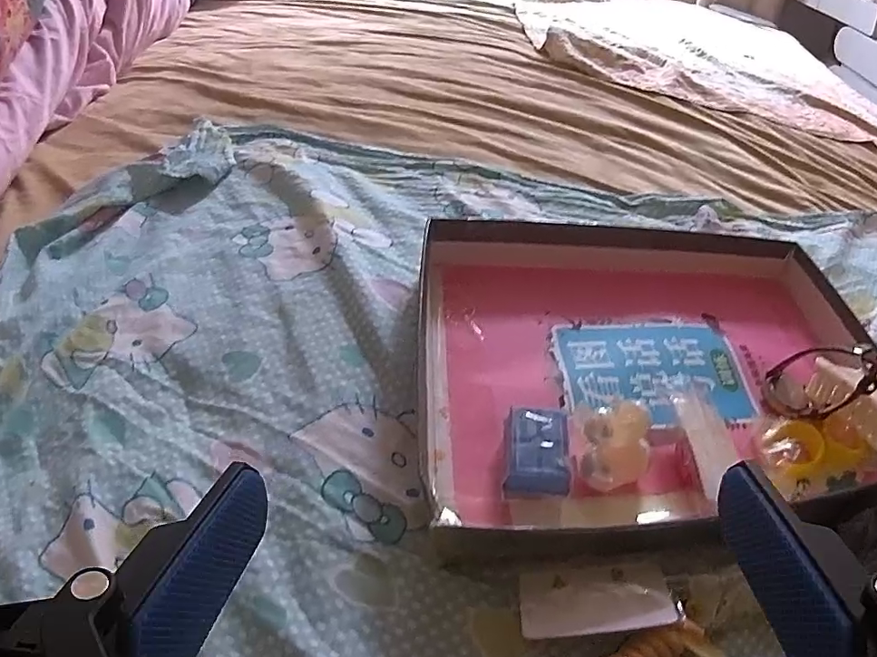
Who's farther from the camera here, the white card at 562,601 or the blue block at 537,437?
The blue block.
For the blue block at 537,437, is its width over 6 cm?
Nope.
